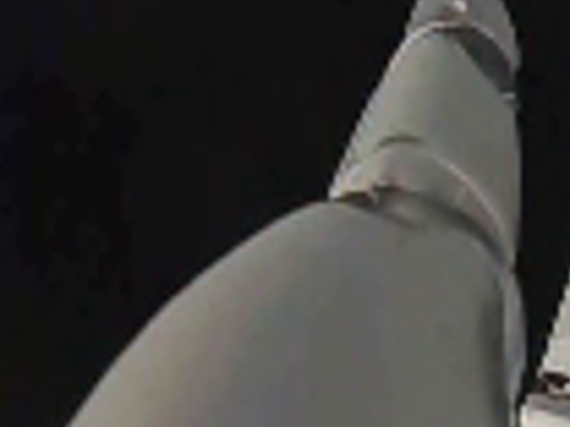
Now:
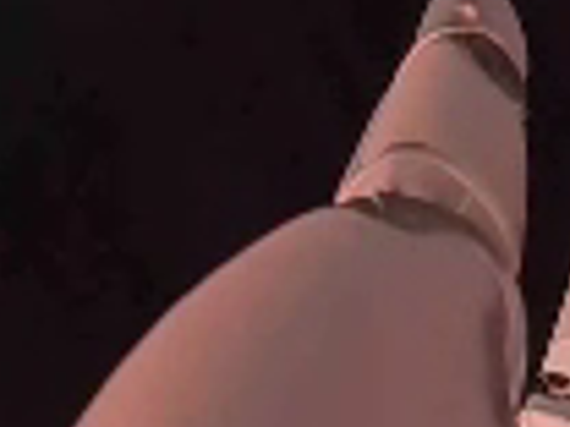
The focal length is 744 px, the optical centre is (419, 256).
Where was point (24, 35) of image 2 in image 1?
[36, 37]
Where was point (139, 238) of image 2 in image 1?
[146, 247]
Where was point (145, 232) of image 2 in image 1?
[152, 242]
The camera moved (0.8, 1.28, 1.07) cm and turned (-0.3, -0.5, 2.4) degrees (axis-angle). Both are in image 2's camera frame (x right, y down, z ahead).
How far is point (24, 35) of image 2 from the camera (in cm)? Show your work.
Match in image 1: (36, 37)
Lens distortion: too large to triangulate
Depth by eye ≈ 64.6 cm
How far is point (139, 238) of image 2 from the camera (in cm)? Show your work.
Match in image 1: (146, 247)
Lens distortion: too large to triangulate
Depth by eye ≈ 59.6 cm
